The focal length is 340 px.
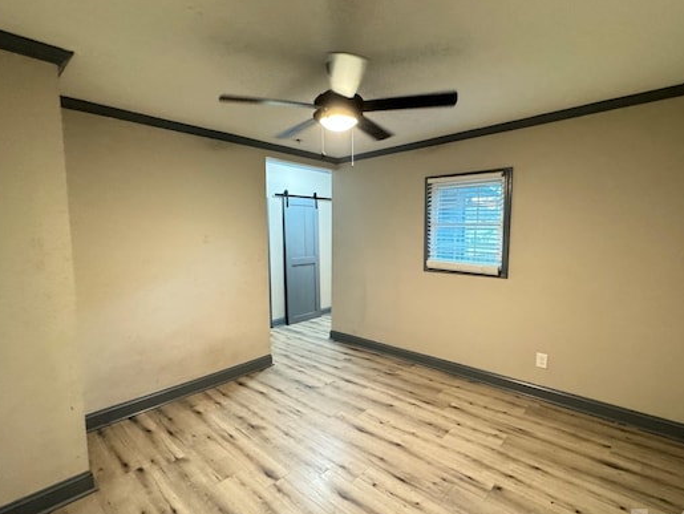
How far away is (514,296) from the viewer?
296 cm

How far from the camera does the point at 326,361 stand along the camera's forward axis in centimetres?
376

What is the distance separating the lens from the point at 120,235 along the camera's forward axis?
260 cm

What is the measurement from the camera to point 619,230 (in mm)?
2445

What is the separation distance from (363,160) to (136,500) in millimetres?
3588

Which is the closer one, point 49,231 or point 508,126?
point 49,231

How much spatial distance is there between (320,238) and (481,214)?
308cm

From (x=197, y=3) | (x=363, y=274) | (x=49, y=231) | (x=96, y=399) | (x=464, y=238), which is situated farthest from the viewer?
(x=363, y=274)

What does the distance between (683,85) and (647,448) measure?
2342mm

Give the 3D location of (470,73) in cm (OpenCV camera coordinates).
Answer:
(76, -108, 204)

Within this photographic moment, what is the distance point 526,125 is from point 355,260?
2240 mm

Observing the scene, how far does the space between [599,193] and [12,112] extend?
11.8ft

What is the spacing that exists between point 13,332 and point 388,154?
3.36 m

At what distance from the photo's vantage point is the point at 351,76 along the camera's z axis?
1935 mm

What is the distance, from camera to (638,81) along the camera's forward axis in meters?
2.14

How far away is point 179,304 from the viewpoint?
2.96 meters

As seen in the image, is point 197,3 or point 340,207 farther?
point 340,207

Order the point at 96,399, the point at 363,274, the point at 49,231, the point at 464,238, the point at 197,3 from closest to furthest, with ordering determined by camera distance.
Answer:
the point at 197,3
the point at 49,231
the point at 96,399
the point at 464,238
the point at 363,274

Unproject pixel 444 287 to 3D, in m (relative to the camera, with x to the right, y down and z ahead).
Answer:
(1.04, 0.32, 3.43)

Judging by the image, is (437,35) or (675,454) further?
(675,454)

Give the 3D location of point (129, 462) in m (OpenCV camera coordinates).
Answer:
(-1.35, 1.31, 2.11)

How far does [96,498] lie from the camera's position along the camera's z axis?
71.7 inches

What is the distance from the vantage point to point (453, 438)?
2328mm
